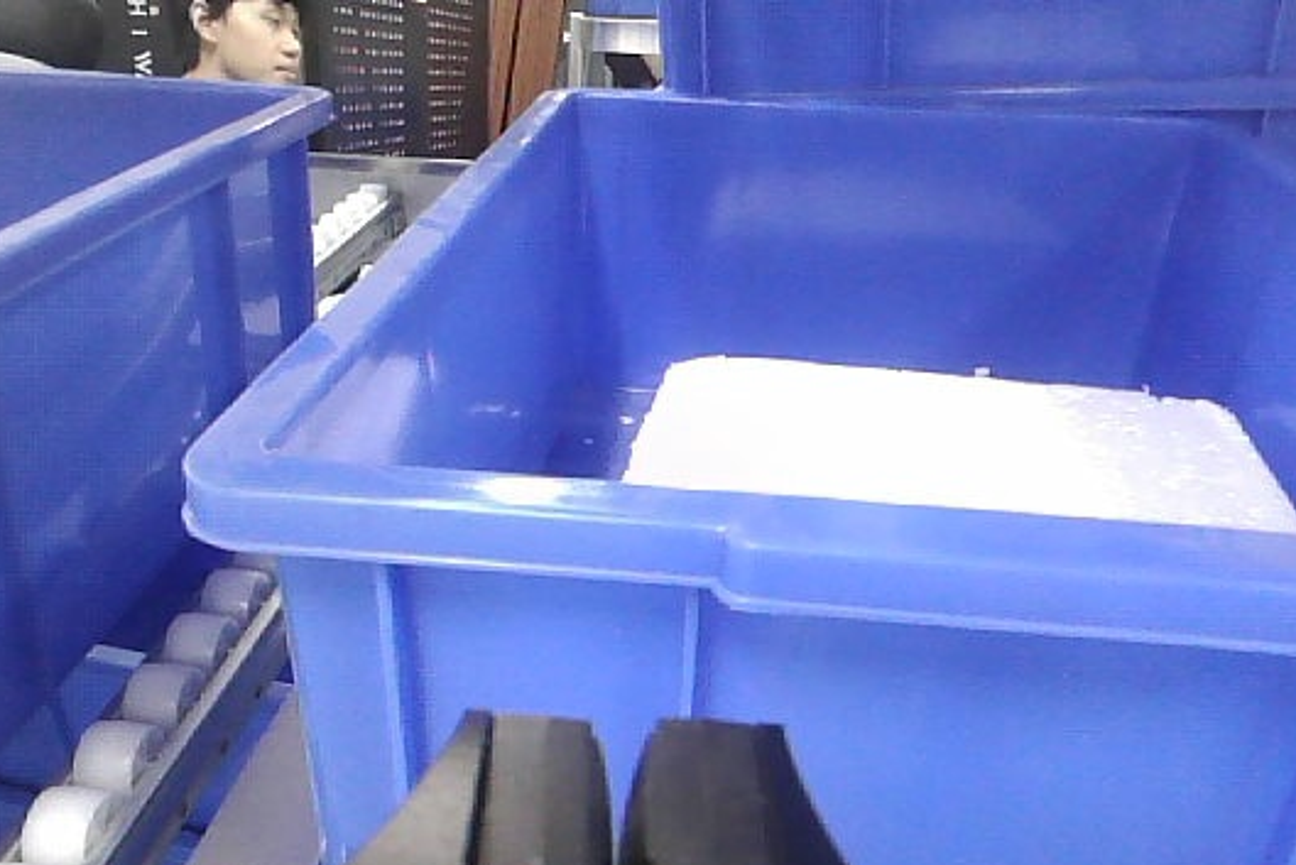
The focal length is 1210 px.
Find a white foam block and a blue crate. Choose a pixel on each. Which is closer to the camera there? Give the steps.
White foam block: at (768, 427), depth ≈ 50.5 cm
Blue crate: at (69, 268), depth ≈ 43.4 cm
Comparison: 43.4 < 50.5
Answer: blue crate
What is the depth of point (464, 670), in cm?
27.8
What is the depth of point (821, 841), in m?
0.097
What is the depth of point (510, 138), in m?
0.576
